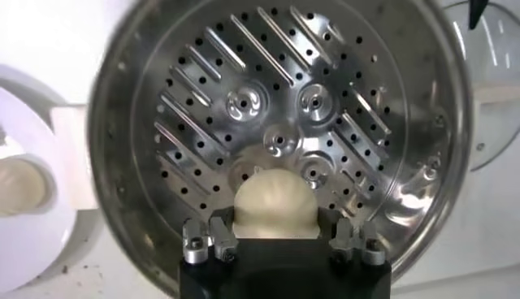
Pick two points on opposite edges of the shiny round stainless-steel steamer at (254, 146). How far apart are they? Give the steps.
True span: about 29.5 cm
Edge pixels: (90, 148), (470, 144)
Span in the image = sqrt((470 - 90)^2 + (148 - 144)^2) = 380 px
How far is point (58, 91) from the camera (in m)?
0.356
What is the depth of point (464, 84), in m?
0.209
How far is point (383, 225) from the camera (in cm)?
27.5
